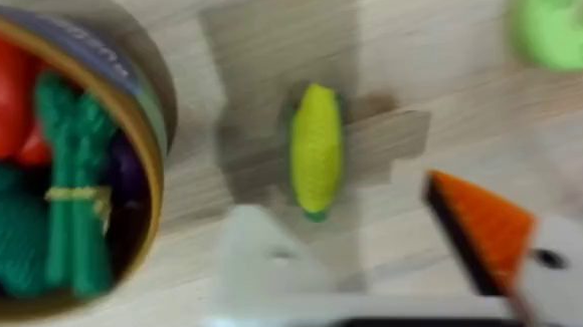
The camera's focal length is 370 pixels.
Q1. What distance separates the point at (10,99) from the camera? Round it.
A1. It's roughly 15 cm from the lens.

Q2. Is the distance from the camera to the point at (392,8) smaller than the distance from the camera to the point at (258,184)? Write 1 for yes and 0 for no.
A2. 1

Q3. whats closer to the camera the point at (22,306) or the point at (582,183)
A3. It's the point at (22,306).

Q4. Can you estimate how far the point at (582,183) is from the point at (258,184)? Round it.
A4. They're about 28 cm apart.

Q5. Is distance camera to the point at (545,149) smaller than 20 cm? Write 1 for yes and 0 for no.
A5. 0

